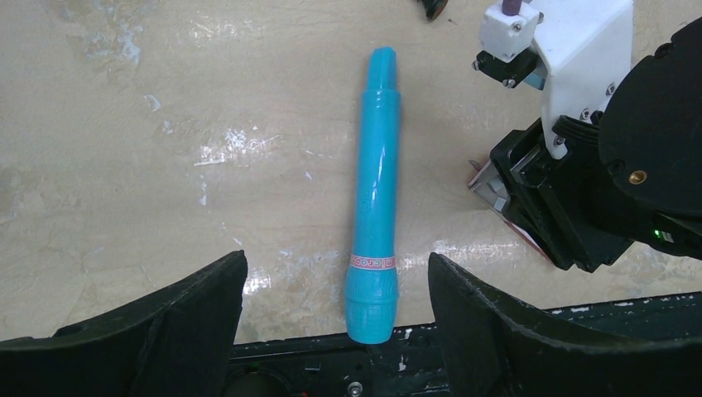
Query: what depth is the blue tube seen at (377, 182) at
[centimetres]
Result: 27.6 cm.
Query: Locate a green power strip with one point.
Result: No green power strip in view, so I can't say.
